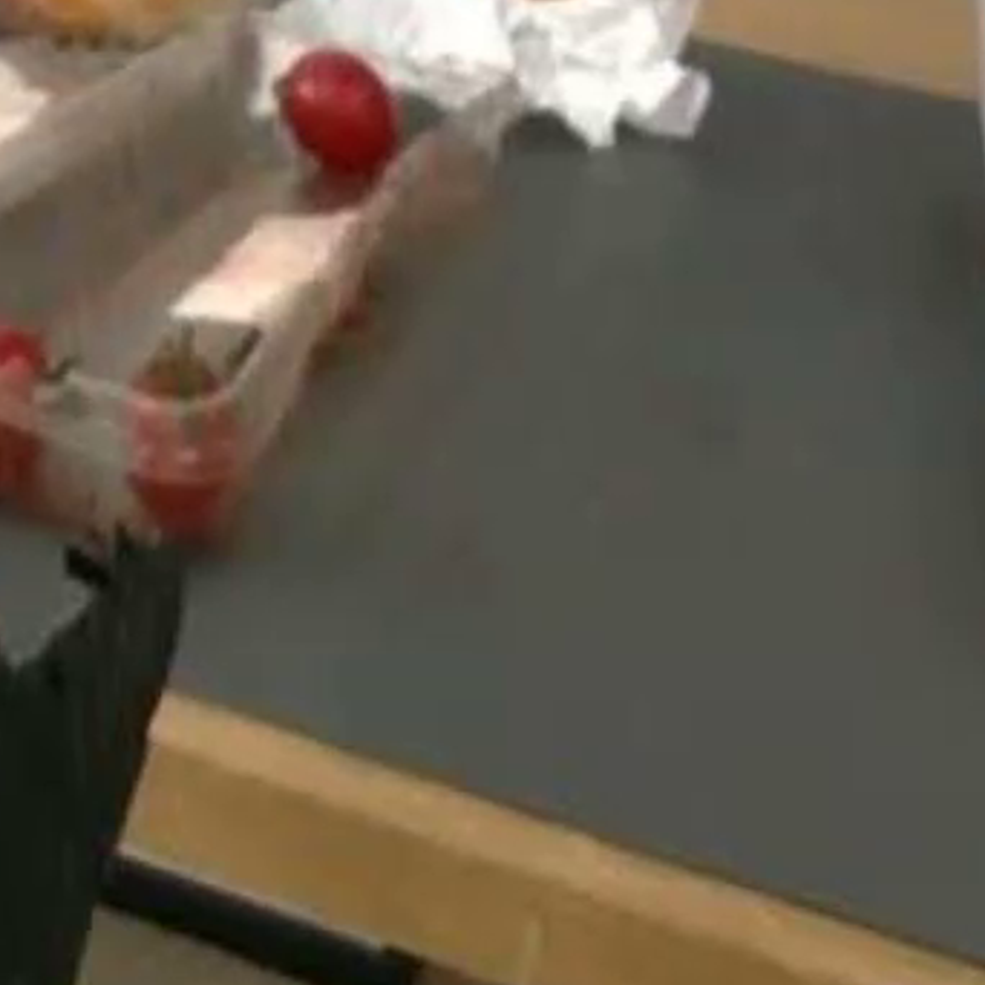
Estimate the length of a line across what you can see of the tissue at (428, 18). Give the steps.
Real size ~ 14.6 cm
Opposite edges: (286, 1), (680, 50)
Size in the image = sqrt((680 - 286)**2 + (50 - 1)**2) = 397 px
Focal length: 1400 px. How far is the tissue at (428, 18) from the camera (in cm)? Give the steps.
Distance = focal length * real size / size in the image = 1400 * 14.6 / 397 = 51.5 cm
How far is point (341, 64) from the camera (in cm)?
41.6
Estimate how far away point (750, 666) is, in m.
0.288
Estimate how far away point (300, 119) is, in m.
0.415
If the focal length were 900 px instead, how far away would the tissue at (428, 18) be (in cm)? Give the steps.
Distance = focal length * real size / size in the image = 900 * 14.6 / 397 = 33.1 cm
